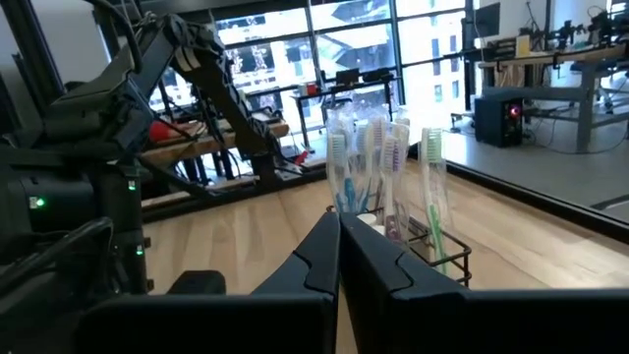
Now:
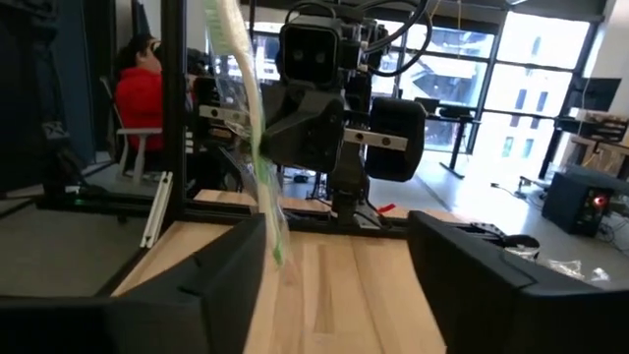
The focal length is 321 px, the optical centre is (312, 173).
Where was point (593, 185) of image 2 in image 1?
[506, 99]
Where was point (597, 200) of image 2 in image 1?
[513, 111]
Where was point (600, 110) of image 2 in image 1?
[494, 34]
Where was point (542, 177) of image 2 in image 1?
[468, 108]
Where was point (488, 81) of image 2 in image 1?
[397, 38]
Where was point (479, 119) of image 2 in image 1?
[400, 75]
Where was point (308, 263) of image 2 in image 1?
[239, 221]
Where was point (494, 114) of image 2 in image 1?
[414, 67]
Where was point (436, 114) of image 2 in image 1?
[360, 81]
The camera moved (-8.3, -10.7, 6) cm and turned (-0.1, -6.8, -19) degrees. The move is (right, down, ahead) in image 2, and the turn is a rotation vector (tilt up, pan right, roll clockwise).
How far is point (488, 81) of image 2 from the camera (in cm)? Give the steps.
Same point in image 1: (397, 38)
Lens distortion: small
Corrected for the turn = (397, 38) rotated by (0.1, 6.8, 19) degrees = (481, 74)
Parallax in x = 481 - 488 = -7 px, too small to triangulate
Depth by eye ≈ 420.7 cm
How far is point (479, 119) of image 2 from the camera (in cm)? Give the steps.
Same point in image 1: (400, 75)
Lens distortion: small
Corrected for the turn = (400, 75) rotated by (0.1, 6.8, 19) degrees = (471, 112)
Parallax in x = 471 - 479 = -8 px, too small to triangulate
Depth by eye ≈ 430.7 cm
